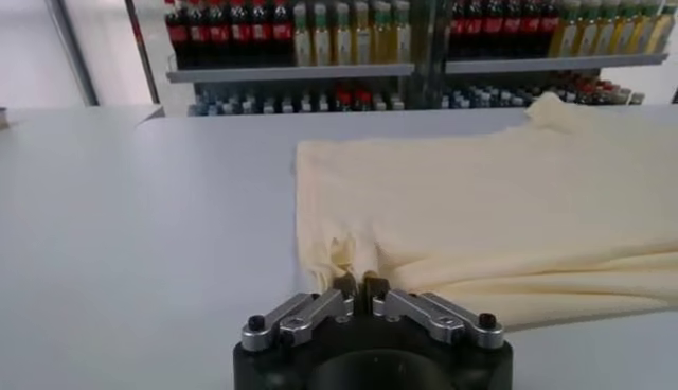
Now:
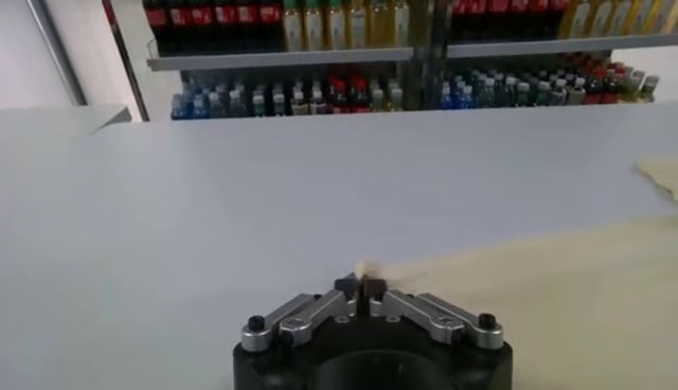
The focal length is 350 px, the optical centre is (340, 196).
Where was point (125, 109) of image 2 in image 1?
[161, 108]
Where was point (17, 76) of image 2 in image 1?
[39, 90]
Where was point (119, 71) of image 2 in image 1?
[134, 85]
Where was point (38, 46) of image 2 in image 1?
[61, 61]
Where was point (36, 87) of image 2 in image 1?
[56, 100]
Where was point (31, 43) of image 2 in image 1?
[54, 59]
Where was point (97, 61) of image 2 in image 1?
[115, 76]
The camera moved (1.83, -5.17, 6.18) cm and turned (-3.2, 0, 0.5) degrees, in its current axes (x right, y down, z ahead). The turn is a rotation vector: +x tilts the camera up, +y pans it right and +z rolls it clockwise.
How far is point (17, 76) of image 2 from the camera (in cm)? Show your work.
In image 1: (39, 90)
Lens distortion: small
Corrected for the turn = (39, 90) rotated by (3.2, 0, -0.5) degrees = (32, 71)
Parallax in x = 32 - 17 = 15 px
Pixels from centre = 32 - 340 = -308 px
Depth = (focal length × move right - pixels from centre × move ahead) / parallax = (350 × 1.83 - (-308) × 6.18) / 15 = (640.5 - (-1903.44)) / 15 = 2543.94 / 15 = 169.6 cm
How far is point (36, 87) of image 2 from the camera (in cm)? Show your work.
In image 1: (56, 100)
Lens distortion: small
Corrected for the turn = (56, 100) rotated by (3.2, 0, -0.5) degrees = (50, 81)
Parallax in x = 50 - 36 = 14 px
Pixels from centre = 50 - 340 = -290 px
Depth = (focal length × move right - pixels from centre × move ahead) / parallax = (350 × 1.83 - (-290) × 6.18) / 14 = (640.5 - (-1792.2)) / 14 = 2432.7 / 14 = 173.8 cm
